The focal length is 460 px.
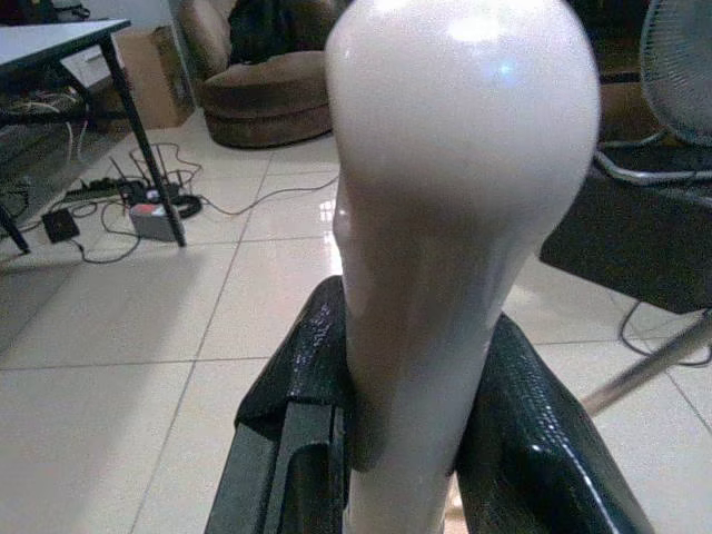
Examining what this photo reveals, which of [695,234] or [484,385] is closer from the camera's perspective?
[484,385]

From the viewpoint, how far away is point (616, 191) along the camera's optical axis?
3.312ft

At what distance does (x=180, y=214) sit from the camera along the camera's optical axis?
154.8cm

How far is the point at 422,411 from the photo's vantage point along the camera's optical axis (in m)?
0.062

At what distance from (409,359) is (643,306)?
1.217 meters

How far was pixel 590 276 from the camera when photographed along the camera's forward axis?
45.33 inches

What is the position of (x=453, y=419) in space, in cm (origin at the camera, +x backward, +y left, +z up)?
(-6.5, -1.3, -2.2)

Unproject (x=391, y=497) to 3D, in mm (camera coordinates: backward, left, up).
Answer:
(-80, -5, -40)

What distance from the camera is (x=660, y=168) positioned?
988 millimetres

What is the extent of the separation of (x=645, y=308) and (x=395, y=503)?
119.0 cm

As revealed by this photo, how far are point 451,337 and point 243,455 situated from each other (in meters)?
0.031

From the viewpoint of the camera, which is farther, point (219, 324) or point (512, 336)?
point (219, 324)

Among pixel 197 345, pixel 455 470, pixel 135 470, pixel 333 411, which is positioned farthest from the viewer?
pixel 197 345

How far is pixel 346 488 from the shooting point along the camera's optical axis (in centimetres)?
6.3

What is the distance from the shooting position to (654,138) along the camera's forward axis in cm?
105.6

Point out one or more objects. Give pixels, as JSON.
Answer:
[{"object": "broom handle", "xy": [445, 223]}]

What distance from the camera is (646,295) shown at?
1.075 metres

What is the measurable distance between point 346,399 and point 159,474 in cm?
92.3
